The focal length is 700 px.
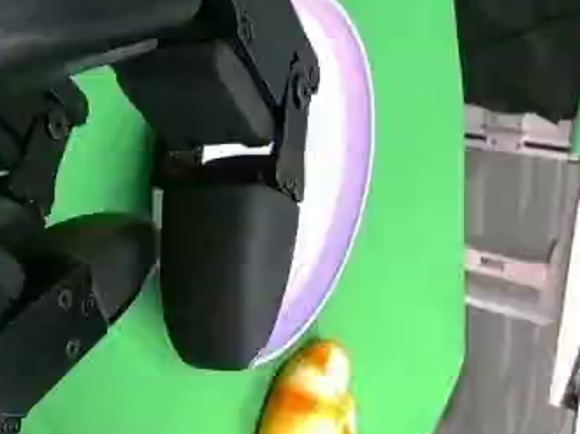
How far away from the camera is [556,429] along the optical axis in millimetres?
3360

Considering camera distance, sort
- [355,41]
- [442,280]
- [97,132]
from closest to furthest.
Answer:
[97,132] → [355,41] → [442,280]

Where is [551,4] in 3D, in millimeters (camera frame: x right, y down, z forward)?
(367, -303, 1018)

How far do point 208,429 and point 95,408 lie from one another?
0.344 feet

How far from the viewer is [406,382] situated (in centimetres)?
71.9

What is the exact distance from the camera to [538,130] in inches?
45.50

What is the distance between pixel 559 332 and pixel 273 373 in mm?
1134

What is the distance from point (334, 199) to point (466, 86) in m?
0.770

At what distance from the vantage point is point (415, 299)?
0.692 meters

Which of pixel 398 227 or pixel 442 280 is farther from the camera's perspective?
pixel 442 280

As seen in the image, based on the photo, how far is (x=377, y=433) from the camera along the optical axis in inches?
26.48

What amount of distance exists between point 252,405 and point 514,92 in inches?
32.90

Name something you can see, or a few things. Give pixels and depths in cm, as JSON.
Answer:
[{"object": "plate", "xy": [348, 120], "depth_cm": 43.5}]

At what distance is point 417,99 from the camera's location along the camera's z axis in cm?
58.5

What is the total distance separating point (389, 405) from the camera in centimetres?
68.7

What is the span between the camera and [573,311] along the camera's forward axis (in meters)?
1.460

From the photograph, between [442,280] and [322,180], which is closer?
[322,180]

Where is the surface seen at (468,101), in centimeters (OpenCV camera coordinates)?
(28.8, -19.0, 116.4)
